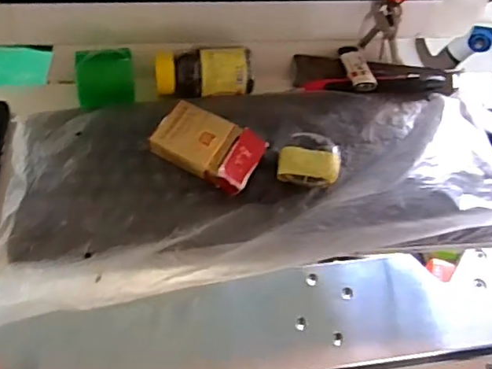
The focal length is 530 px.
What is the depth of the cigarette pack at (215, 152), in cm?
48.9
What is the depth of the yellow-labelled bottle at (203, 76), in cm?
55.2
